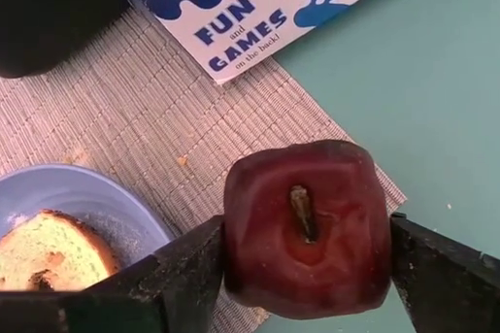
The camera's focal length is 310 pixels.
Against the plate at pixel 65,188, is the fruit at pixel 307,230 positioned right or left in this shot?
right

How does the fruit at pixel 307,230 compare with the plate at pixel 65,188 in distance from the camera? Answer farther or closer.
closer

